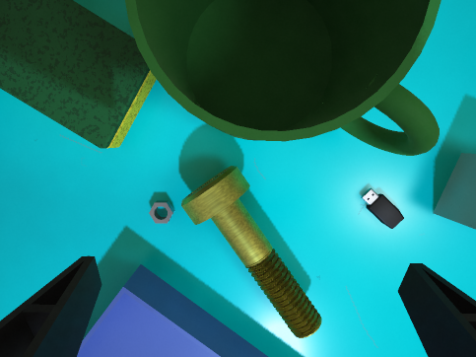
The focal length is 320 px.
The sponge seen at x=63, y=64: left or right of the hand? left
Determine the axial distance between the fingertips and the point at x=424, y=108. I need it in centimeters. 2.9
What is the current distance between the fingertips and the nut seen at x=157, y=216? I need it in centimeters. 10.8
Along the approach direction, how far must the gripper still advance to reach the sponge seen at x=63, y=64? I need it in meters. 0.101
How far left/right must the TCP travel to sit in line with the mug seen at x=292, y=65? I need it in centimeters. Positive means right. +2.9
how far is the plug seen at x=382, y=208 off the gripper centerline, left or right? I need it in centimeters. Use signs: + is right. +8.5
